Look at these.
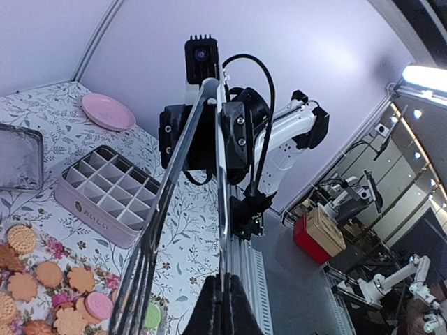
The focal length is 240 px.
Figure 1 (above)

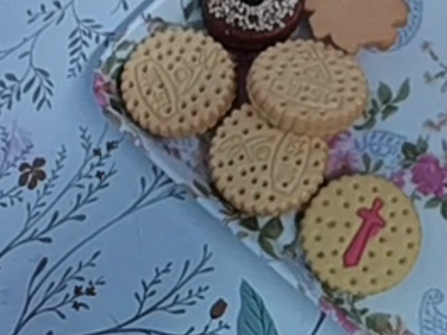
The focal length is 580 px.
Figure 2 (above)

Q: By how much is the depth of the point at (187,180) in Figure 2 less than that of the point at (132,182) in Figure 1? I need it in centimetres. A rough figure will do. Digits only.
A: 25
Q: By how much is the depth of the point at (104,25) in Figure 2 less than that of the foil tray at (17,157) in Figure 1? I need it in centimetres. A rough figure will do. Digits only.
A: 8
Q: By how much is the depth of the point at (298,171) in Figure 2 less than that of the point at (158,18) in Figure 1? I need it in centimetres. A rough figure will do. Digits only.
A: 48
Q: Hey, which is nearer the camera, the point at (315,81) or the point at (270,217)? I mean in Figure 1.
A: point at (315,81)
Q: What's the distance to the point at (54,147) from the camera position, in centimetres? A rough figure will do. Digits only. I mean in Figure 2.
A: 25
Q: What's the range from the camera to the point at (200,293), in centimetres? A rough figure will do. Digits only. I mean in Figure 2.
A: 23
